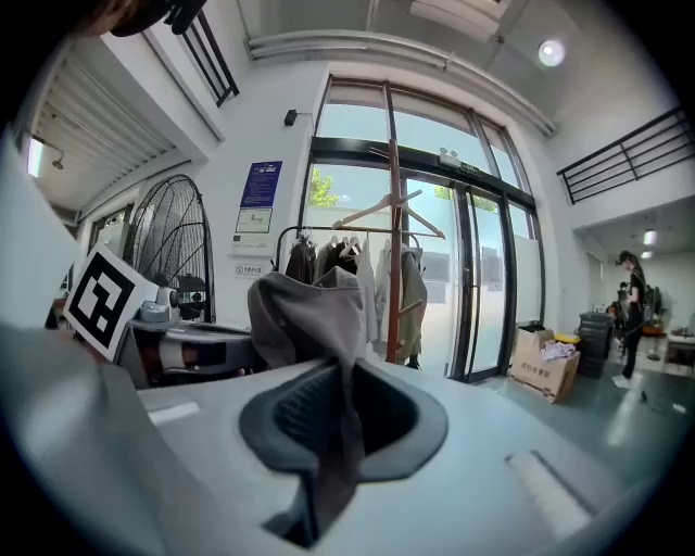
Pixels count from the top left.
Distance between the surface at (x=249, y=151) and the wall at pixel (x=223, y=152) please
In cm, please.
Approximately 32.2 cm.
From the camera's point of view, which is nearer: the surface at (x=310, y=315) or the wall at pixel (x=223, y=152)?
Pretty sure it's the surface at (x=310, y=315).
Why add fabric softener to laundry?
To make clothes softer and reduce static.
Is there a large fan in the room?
Yes, on the left.
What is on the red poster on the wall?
The poster is blue and white, not red.
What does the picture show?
A fisheye view of a bright indoor space, with a gripper holding grey fabric in front of a wooden coat stand, a clothes rack, a large fan and glass doors.
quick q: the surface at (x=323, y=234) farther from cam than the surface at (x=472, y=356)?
no
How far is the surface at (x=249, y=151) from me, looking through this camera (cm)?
It's roughly 114.3 cm from the lens.
